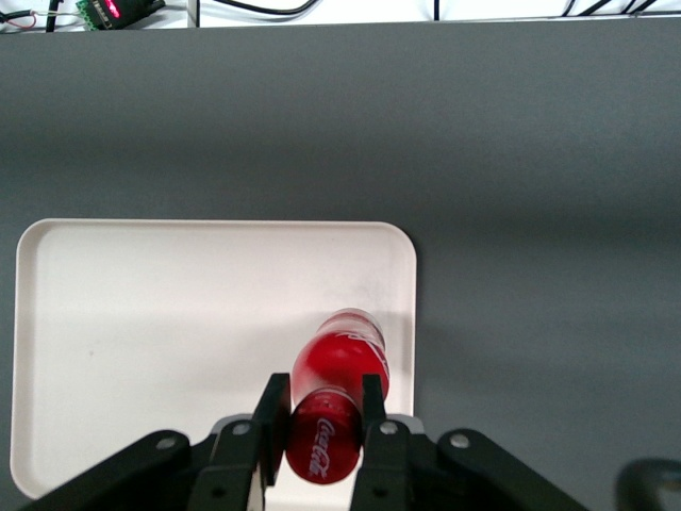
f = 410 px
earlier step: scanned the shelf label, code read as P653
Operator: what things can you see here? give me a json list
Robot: ["tray", "coke bottle", "black gripper", "cables", "small green circuit board with a red display"]
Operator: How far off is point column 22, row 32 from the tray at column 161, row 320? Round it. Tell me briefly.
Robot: Straight line: 32 cm.
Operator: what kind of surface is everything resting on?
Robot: a plain dark grey surface
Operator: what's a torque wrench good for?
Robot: it lets you tighten a bolt or nut to a specific torque so it's neither too loose nor too tight.
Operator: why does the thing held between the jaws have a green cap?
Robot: its cap isn't green, it's red with white lettering.
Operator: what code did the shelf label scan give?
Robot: the shelf label scan gave P653.
